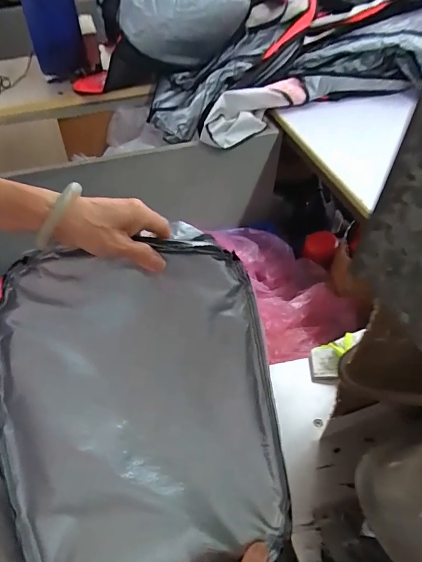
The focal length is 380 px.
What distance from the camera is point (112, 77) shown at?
126.4 cm

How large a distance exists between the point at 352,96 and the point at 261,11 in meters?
0.409

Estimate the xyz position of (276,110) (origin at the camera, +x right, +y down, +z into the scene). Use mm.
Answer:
(177, -469, 1220)

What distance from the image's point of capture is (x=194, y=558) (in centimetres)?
33.5

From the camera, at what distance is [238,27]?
1.292 m

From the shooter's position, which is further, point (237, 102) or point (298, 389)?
point (237, 102)

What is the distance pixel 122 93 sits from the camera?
132.5 centimetres

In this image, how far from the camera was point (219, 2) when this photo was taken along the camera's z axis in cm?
118.4

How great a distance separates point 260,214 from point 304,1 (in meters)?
0.618

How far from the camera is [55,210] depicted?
340 mm

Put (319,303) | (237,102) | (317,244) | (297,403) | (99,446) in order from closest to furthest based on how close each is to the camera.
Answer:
(99,446) → (297,403) → (319,303) → (237,102) → (317,244)

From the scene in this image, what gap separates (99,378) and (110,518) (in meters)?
0.140

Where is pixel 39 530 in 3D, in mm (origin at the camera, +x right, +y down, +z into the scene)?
(-165, 240, 308)

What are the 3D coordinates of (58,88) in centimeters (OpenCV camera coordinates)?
(-53.8, -64.5, 139.7)

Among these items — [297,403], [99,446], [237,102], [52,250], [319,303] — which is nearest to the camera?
[99,446]

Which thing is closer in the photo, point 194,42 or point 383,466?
point 383,466

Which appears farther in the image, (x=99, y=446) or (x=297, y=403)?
(x=297, y=403)

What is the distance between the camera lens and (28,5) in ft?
4.302

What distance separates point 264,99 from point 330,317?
641 millimetres

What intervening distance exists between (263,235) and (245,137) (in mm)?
307

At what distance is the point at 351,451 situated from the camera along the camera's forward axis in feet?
1.914

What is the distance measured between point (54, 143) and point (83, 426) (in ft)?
4.209

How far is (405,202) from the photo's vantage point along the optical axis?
0.273m
